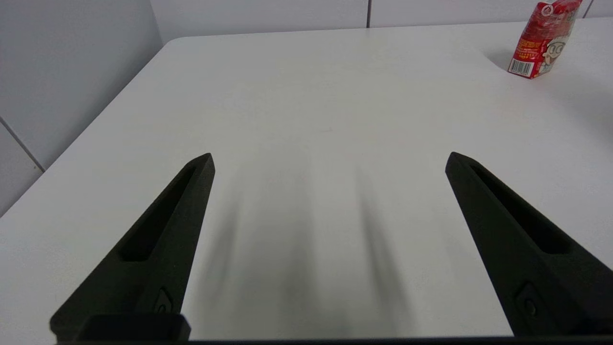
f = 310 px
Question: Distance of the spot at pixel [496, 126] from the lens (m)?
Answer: The z-distance from the camera to the spot at pixel [496, 126] is 0.327 m.

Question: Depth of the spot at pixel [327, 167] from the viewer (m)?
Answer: In this image, the depth of the spot at pixel [327, 167] is roughly 0.289 m.

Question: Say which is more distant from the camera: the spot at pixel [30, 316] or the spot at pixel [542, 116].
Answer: As for the spot at pixel [30, 316] and the spot at pixel [542, 116], the farther away is the spot at pixel [542, 116].

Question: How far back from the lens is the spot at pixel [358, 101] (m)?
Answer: The camera is separated from the spot at pixel [358, 101] by 0.380 m.

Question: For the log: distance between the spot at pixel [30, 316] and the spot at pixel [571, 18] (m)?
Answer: distance from the spot at pixel [30, 316] to the spot at pixel [571, 18] is roughly 0.579 m

